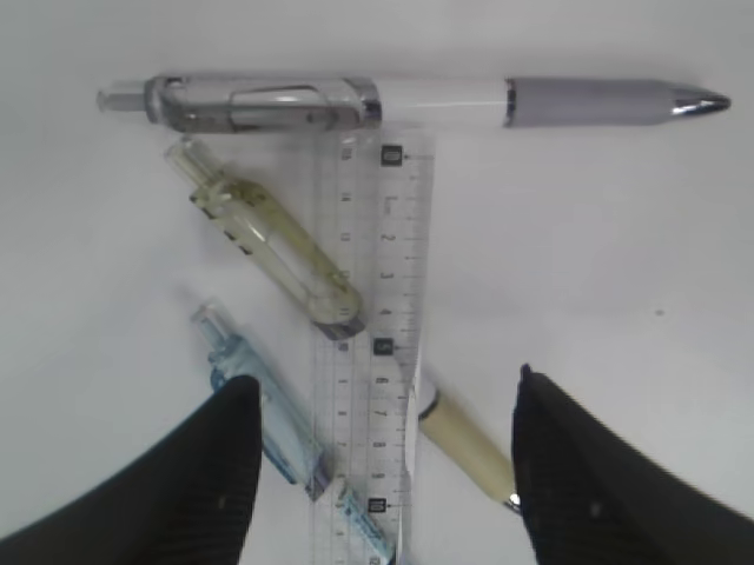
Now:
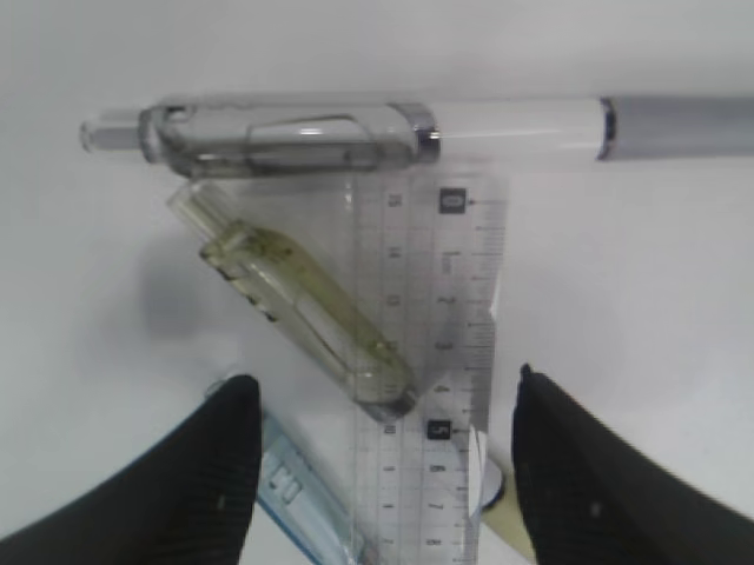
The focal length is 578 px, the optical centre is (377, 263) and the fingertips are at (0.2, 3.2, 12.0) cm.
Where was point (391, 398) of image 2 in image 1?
[345, 320]
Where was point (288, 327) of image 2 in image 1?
[260, 259]
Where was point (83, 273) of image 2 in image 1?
[94, 213]
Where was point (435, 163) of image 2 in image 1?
[378, 126]
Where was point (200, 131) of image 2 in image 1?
[193, 96]
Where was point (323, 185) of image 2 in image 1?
[290, 142]
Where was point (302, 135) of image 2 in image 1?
[274, 101]
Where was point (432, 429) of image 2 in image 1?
[378, 346]
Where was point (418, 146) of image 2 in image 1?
[365, 112]
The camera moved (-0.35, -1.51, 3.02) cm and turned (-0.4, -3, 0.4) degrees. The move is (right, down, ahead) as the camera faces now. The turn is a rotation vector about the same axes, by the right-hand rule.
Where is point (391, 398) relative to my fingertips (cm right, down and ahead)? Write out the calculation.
In image 1: (345, 320)
Lens distortion: small
Corrected for the turn = (345, 320) rotated by (0.4, 3, -0.4) degrees = (376, 316)
Shift in y = 316 - 398 = -82 px
Pixels from centre = 316 - 263 = 53 px
Depth = (focal length · move down - pixels from centre · move ahead) / shift = (578 · (-1.51) - 53 · 3.02) / (-82) = (-872.78 - 160.06) / (-82) = -1032.84 / (-82) = 12.6 cm
Right of the camera = (x - centre x) · depth / focal length = (391 - 377) · 12.6 / 578 = 0.3 cm
Down from the camera = (y - centre y) · depth / focal length = (398 - 263) · 12.6 / 578 = 2.9 cm
Offset = (right, down, depth) - fingertips = (0.3, 2.9, 12.6) - (0.2, 3.2, 12.0) = (0.1, -0.3, 0.6) cm
Would the fingertips close on that exact spot? maybe
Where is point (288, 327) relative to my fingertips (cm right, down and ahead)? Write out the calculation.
In image 1: (260, 259)
Lens distortion: small
Corrected for the turn = (260, 259) rotated by (0.4, 3, -0.4) degrees = (291, 256)
Shift in y = 256 - 327 = -71 px
Pixels from centre = 256 - 263 = -7 px
Depth = (focal length · move down - pixels from centre · move ahead) / shift = (578 · (-1.51) - (-7) · 3.02) / (-71) = (-872.78 - (-21.14)) / (-71) = -851.64 / (-71) = 12.0 cm
Right of the camera = (x - centre x) · depth / focal length = (288 - 377) · 12.0 / 578 = -1.8 cm
Down from the camera = (y - centre y) · depth / focal length = (327 - 263) · 12.0 / 578 = 1.3 cm
Offset = (right, down, depth) - fingertips = (-1.8, 1.3, 12.0) - (0.2, 3.2, 12.0) = (-2.0, -1.9, 0.0) cm
Would the fingertips close on that exact spot? maybe
